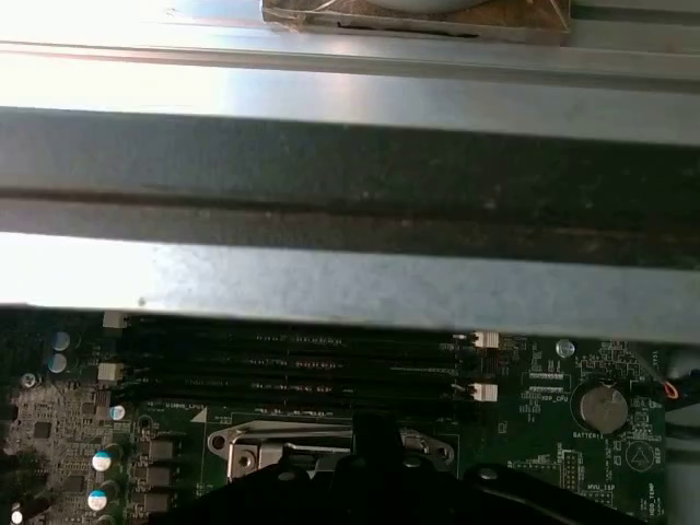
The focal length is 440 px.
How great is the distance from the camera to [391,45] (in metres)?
0.23

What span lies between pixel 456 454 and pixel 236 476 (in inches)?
3.59

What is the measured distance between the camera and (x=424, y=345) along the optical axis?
18.5 cm

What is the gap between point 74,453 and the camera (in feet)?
0.59

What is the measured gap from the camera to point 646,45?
0.23 m

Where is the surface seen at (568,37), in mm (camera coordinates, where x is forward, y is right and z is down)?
(230, 118, -123)

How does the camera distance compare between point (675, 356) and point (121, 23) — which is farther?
point (121, 23)

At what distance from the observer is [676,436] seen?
199 mm

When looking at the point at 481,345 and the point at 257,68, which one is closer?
the point at 481,345

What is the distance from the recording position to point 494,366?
0.19m

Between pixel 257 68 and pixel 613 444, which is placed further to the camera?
pixel 257 68

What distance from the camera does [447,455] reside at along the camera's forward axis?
0.18m

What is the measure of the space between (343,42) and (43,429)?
0.23 meters

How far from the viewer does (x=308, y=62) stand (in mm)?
227

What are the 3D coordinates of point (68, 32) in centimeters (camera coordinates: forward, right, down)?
(22.6, -14.7, -12.4)

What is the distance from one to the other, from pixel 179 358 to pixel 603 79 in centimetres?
25.3

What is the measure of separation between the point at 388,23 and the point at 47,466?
10.25 inches
